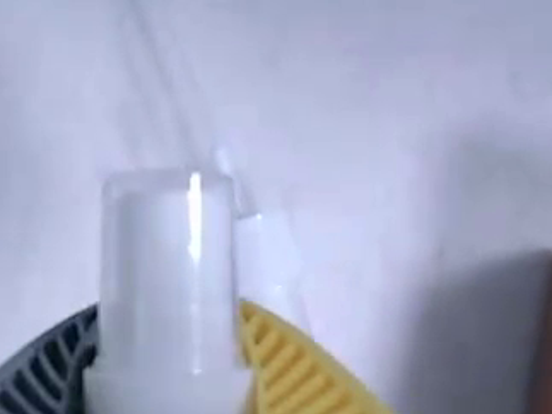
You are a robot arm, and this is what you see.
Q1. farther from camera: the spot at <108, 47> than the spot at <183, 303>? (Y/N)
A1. Y

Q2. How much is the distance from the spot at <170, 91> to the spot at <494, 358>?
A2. 4.4 in

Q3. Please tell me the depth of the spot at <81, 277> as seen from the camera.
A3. 7.5 in

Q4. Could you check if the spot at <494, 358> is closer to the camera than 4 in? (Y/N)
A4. N

